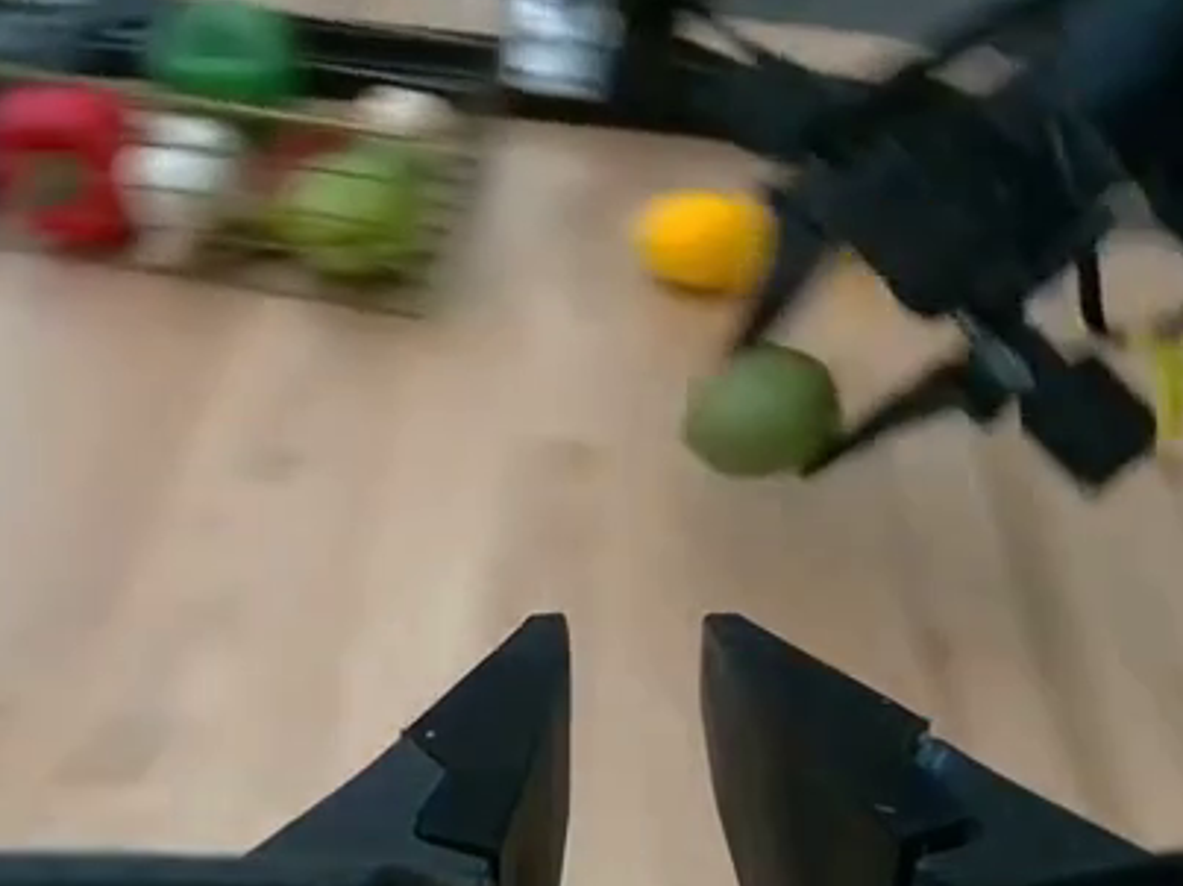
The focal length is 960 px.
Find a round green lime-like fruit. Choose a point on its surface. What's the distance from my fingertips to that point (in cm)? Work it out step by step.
Where the fingertips would meet: at (642, 674), depth ≈ 11.0 cm
Round green lime-like fruit: at (764, 409), depth ≈ 33.9 cm
Forward = object depth − fingertip depth = 33.9 − 11.0 = 22.9 cm
Right of the fingertips ≈ 6.5 cm
Down from the fingertips ≈ -5.4 cm
Distance = √(forward² + right² + down²) = √(22.9² + 6.5² + (-5.4)²) = 24.4 cm
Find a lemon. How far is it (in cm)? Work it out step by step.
Pixel: (705, 230)
Edges: (703, 192), (703, 291)
Apparent span = 291 − 192 = 99 px
Real span ≈ 5.3 cm
Depth = focal length × real span ÷ apparent span = 960 × 5.3 ÷ 99 = 51.4 cm
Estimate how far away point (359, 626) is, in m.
0.384
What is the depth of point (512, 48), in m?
0.654
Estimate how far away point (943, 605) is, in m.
0.416
